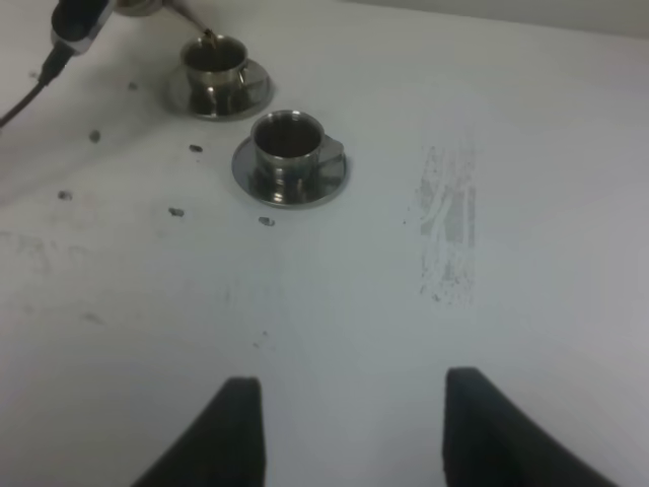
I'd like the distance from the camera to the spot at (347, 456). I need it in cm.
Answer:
approx. 36.2 cm
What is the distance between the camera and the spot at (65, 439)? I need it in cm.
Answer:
approx. 36.0 cm
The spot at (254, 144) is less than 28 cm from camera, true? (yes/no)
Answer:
no
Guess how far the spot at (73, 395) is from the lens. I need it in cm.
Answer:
approx. 37.8 cm
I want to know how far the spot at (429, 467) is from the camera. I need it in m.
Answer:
approx. 0.360 m
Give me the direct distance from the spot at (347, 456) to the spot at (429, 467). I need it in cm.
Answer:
approx. 4.8 cm
